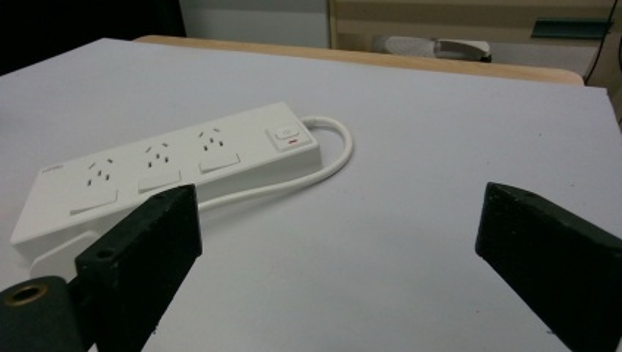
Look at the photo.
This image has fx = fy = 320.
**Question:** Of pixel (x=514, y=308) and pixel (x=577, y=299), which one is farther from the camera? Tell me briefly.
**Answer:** Pixel (x=514, y=308) is further away.

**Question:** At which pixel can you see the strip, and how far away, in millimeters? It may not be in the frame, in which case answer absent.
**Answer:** (x=169, y=169), 237 millimetres

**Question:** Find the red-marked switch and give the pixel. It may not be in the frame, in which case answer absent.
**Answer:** (x=286, y=137)

